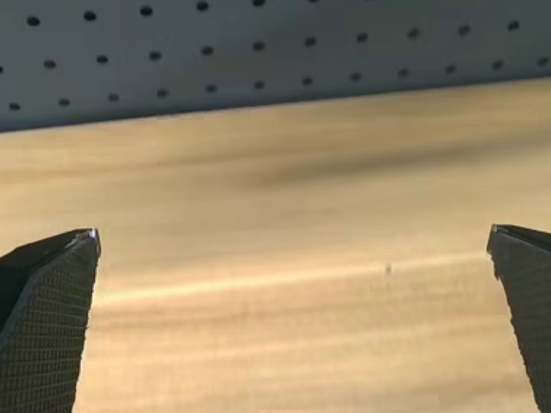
Q1. Given 0.48 m, is the point at x=142, y=27 nearer the camera than that? Format: JSON
A1. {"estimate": true}

Q2. Estimate the camera's range to the point at x=368, y=251. Use metres. Roughly is fine. Format: JSON
A2. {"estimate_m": 0.24}

Q3. Give the depth of the point at x=74, y=114 relative to the camera. Use metres. Roughly is fine. Format: JSON
A3. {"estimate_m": 0.29}

